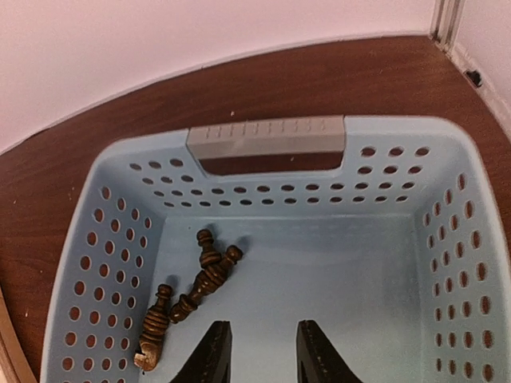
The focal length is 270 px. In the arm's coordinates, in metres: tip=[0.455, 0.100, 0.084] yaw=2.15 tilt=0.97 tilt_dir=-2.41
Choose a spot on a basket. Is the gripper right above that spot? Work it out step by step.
Basket: pixel (380, 247)
Where the gripper would land: (289, 333)
Gap right in the image ≈ 0.064 m
Gap up in the image ≈ 0.050 m
Image right, in the arm's axes = (cos(yaw), sin(yaw)) = (cos(2.15), sin(2.15)) = (-0.547, 0.837)
Image up, in the arm's axes = (-sin(yaw), cos(yaw)) = (-0.837, -0.547)
Move = gap right * image right + gap up * image up = 0.064 * (-0.547, 0.837) + 0.050 * (-0.837, -0.547) = (-0.077, 0.026) m
Goal = tip + move = (0.455, 0.100) + (-0.077, 0.026) = (0.378, 0.126) m
Length of the move = sqrt((-0.077)^2 + 0.026^2) = 0.081 m
Lined up (within 0.02 m)? 0.081 >= 0.02, so no
